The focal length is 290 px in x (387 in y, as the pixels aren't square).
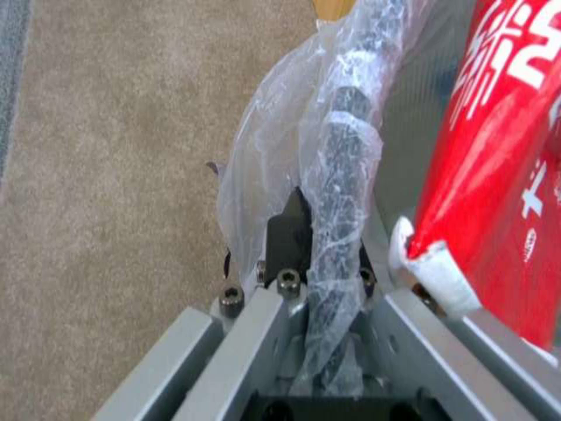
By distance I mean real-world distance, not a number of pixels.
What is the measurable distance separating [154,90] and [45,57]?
0.196 m

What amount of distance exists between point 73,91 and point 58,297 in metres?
0.260

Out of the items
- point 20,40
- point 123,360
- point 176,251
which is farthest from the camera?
point 20,40

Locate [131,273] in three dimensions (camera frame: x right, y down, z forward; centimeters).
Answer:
(-19.8, 6.3, 37.9)

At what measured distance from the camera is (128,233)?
0.396 metres

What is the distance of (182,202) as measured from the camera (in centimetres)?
41.9

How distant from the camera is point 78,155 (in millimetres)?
428

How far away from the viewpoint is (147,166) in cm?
43.3

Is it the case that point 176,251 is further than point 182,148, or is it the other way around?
point 182,148

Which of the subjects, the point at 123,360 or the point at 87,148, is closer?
the point at 123,360

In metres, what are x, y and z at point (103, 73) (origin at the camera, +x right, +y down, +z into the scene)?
(-0.301, -0.175, 0.482)

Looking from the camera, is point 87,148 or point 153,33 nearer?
point 87,148

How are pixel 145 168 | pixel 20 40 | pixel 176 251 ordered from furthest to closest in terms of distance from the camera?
pixel 20 40, pixel 145 168, pixel 176 251

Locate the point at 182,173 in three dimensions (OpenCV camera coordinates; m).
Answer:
(-0.148, -0.043, 0.435)

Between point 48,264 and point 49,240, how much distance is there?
2.6cm

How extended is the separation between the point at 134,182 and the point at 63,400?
0.729 ft

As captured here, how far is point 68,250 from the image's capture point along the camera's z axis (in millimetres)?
381

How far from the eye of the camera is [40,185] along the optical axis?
0.408m

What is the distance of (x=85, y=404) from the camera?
1.064ft

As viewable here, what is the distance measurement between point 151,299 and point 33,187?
22.0 cm

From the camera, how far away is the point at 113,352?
0.345m

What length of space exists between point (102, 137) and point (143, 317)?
9.04 inches

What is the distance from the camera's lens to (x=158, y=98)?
0.476m
